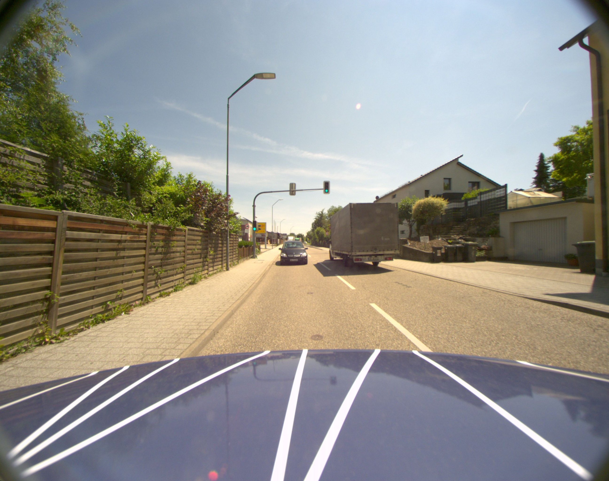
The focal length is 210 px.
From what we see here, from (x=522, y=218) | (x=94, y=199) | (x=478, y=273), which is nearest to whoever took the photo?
(x=94, y=199)

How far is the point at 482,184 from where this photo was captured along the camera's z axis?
25.4m

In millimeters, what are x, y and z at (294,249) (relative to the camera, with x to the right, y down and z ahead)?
(-724, 433, 14316)

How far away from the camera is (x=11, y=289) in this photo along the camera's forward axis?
2.56m

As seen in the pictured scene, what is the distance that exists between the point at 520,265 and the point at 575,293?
22.4ft

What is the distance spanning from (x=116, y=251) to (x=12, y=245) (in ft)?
4.88

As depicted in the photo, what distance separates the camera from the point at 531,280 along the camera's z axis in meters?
6.98

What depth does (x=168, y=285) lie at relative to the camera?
5782 millimetres

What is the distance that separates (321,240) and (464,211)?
104 feet

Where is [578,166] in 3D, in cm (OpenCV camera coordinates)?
(1992, -558, 1562)

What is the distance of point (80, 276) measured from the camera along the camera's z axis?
3.35 m

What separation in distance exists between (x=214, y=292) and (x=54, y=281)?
147 inches

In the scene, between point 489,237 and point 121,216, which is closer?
point 121,216

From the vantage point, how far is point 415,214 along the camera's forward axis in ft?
54.2

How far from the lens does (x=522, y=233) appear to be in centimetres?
1155

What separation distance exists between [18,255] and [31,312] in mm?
762

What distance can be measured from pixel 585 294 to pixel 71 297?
10.6m

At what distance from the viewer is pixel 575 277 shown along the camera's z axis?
7.22 meters

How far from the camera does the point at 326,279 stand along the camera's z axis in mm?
9204

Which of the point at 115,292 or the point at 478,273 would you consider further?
the point at 478,273

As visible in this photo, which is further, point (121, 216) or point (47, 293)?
point (121, 216)

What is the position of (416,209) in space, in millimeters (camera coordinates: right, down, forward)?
(8494, -2556, 16321)

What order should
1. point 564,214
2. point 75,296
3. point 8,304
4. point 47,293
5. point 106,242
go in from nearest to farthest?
point 8,304
point 47,293
point 75,296
point 106,242
point 564,214
